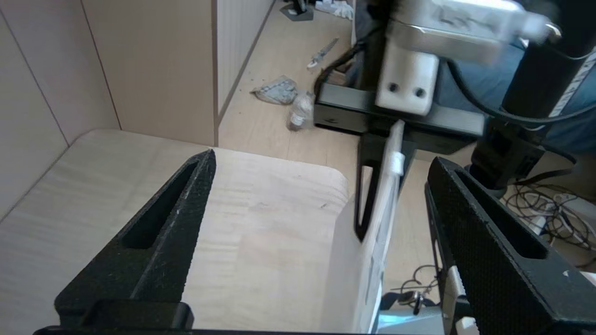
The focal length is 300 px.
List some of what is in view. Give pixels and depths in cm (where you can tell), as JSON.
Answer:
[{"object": "raised bag", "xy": [372, 241]}, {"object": "floor", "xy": [260, 127], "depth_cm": 155.6}]

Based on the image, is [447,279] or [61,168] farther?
[447,279]

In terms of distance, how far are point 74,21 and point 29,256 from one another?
229 mm

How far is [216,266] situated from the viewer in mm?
295

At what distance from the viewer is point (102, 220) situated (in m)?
0.31

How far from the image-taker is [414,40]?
0.17 meters

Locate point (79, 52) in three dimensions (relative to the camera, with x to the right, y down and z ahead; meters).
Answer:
(-0.233, -0.128, 0.316)

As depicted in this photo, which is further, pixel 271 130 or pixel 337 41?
pixel 337 41

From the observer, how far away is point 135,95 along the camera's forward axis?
0.35 m

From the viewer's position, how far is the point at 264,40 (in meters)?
2.21

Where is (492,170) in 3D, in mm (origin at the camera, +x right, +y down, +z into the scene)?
(339, -5, 527)

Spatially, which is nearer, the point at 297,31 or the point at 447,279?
the point at 447,279

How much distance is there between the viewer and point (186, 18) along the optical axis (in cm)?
28.7

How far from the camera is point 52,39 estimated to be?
0.984 feet

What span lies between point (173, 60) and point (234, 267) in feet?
0.73

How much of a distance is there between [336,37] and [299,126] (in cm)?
131.7

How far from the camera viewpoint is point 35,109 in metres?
0.31

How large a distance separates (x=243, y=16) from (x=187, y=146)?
1.53m
